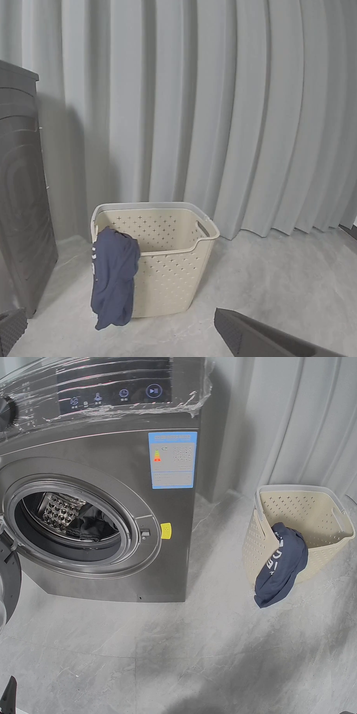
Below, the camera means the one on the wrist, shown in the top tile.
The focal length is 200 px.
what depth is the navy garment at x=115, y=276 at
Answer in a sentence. Judging by eye, the navy garment at x=115, y=276 is 431 millimetres from the camera.
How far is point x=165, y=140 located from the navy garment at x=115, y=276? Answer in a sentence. Between point x=165, y=140 and the navy garment at x=115, y=276, the distance is 670 millimetres.
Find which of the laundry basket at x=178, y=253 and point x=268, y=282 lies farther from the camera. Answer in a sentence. Of the laundry basket at x=178, y=253 and point x=268, y=282, the one with the larger depth is point x=268, y=282.
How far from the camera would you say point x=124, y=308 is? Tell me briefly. From the lens, point x=124, y=308 is about 475 millimetres away.
